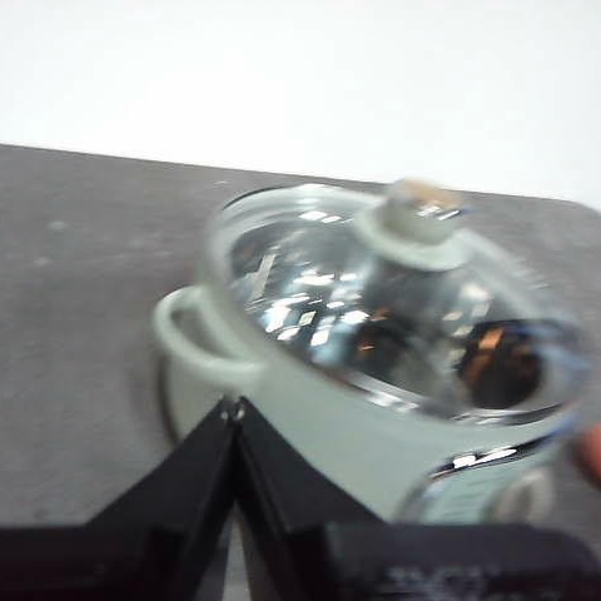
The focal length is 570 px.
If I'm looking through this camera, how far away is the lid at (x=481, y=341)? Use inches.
15.9
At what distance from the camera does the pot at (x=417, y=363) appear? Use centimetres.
43.3
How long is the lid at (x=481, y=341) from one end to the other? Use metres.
0.232
